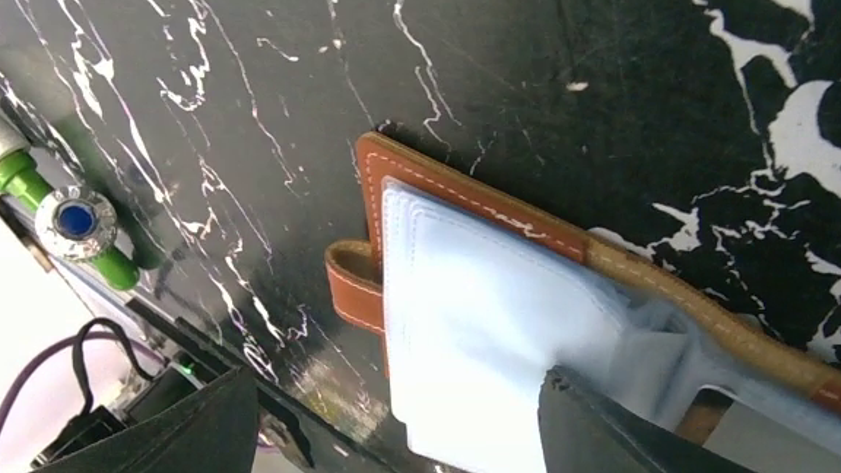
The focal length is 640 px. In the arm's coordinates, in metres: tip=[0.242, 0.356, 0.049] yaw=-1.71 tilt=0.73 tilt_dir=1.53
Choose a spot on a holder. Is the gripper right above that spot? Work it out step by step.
Holder: at (486, 333)
Spot straight below the gripper: (442, 331)
Error right in the picture ≈ 0.011 m
Error up in the picture ≈ 0.008 m
Picture right, in the arm's axes = (cos(yaw), sin(yaw)) = (cos(-1.71), sin(-1.71)) = (-0.139, -0.990)
Picture up, in the arm's axes = (-sin(yaw), cos(yaw)) = (0.990, -0.139)
Move = error right × picture right + error up × picture up = 0.011 × (-0.139, -0.990) + 0.008 × (0.990, -0.139) = (0.006, -0.012) m
Target = tip + move = (0.242, 0.356) + (0.006, -0.012) = (0.248, 0.344) m
Distance to move = √(0.006² + (-0.012)²) = 0.013 m
Lined up (within 0.02 m)? 0.013 < 0.02, so yes
